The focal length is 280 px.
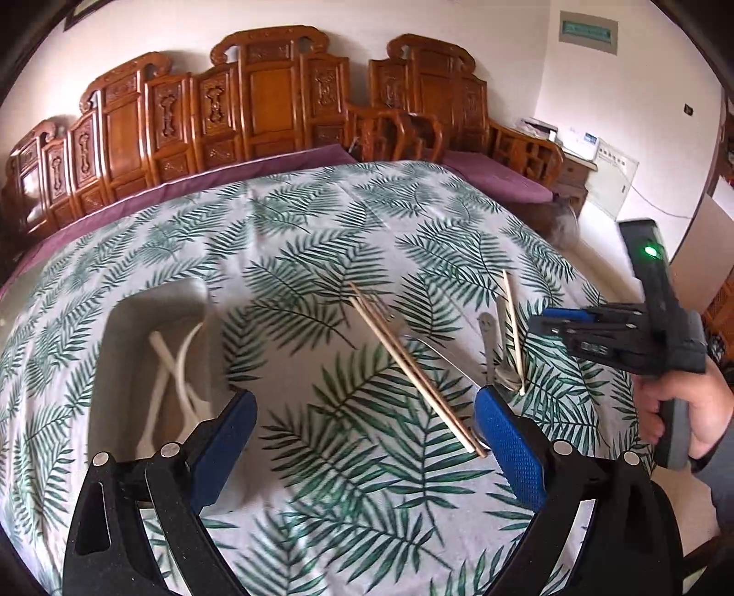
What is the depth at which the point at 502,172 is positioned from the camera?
1040mm

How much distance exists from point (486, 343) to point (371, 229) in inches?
9.23

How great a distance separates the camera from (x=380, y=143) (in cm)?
81.1

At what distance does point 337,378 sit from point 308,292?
0.11 meters

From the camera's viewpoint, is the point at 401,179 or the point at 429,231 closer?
the point at 429,231

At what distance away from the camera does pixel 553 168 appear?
3.137 feet

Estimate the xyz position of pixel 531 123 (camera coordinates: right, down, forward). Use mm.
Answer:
(1024, -1179, 1237)

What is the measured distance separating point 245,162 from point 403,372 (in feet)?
3.62

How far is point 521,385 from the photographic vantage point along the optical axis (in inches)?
9.32

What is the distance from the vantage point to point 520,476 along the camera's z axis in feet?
0.23

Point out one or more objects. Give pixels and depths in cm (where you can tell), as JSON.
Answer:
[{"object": "fork", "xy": [178, 366], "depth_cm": 20.1}, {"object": "grey tray", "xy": [114, 320]}]

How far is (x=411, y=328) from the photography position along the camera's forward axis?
0.920 feet

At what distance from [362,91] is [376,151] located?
20.31 inches

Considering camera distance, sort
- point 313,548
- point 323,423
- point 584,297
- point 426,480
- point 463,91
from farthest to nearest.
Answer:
point 463,91, point 584,297, point 323,423, point 426,480, point 313,548

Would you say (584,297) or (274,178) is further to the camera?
(274,178)

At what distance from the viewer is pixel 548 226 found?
3.602 ft

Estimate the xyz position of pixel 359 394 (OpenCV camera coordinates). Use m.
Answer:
(-0.006, 0.068, 0.228)

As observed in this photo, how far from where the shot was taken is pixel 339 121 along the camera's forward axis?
103.7 cm
